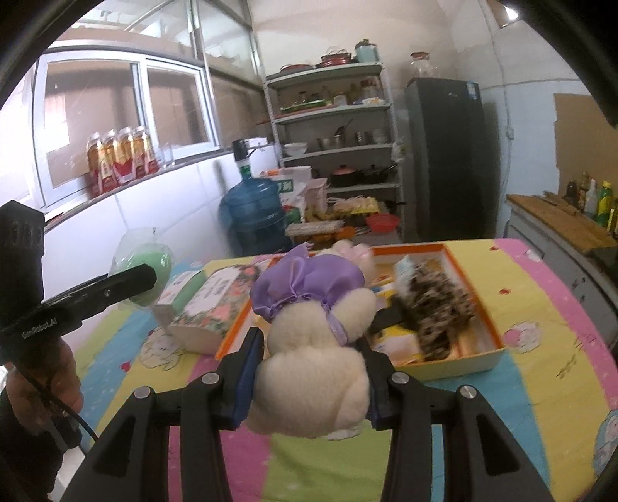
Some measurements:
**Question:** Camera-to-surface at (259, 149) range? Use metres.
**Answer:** 1.51

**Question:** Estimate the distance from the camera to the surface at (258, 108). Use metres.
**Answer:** 1.80

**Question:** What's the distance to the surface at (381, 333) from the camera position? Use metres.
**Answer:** 0.22

